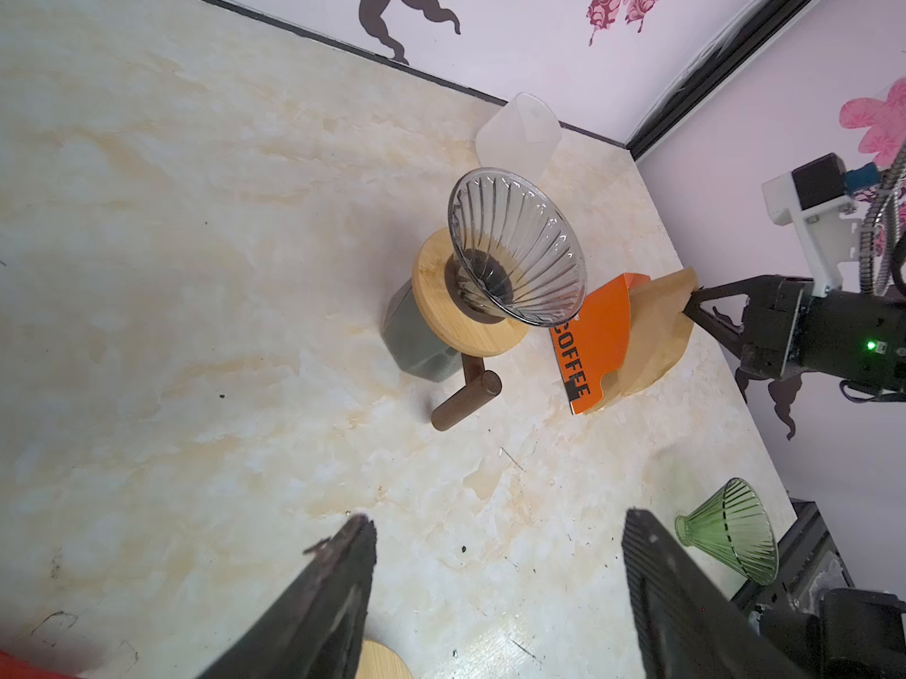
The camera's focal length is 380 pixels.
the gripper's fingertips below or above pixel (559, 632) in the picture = above
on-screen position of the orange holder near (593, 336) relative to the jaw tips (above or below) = above
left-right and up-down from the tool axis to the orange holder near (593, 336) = right: 110 millimeters / down: 117 millimeters
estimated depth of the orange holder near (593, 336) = 421 millimeters
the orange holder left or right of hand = right
